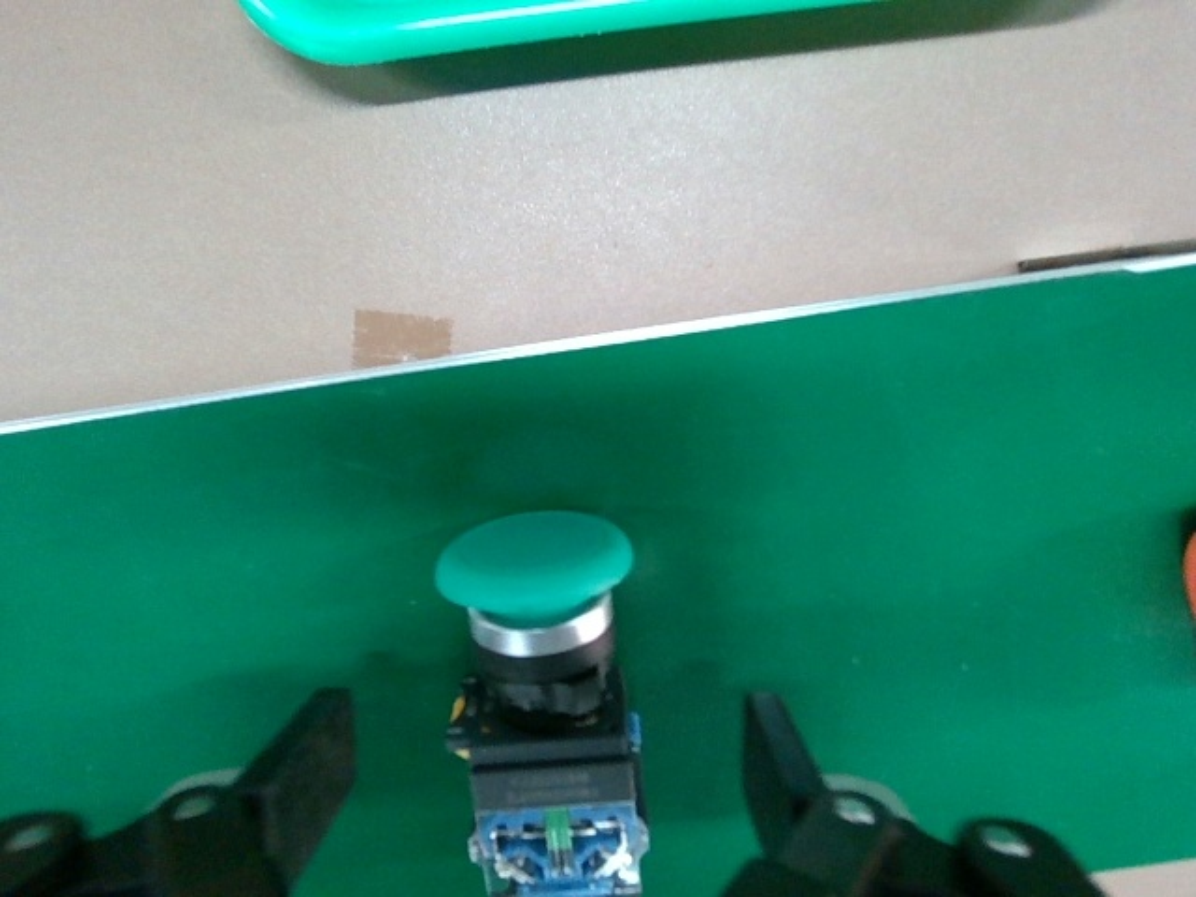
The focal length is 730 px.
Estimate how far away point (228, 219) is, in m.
0.21
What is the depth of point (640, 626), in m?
0.16
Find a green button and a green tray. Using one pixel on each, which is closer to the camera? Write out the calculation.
Green button: pixel (533, 569), depth ~ 14.1 cm
Green tray: pixel (342, 32), depth ~ 17.7 cm
Comparison: 14.1 < 17.7
Closer: green button
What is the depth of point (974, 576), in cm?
16.4
